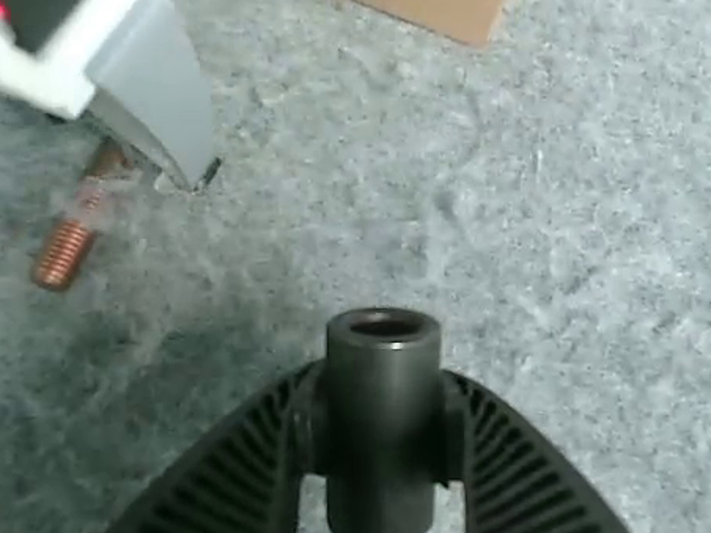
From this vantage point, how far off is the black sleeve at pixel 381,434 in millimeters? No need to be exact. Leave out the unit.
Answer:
109
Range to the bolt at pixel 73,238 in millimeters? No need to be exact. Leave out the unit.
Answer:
184
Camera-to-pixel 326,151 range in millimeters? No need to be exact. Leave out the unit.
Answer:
213
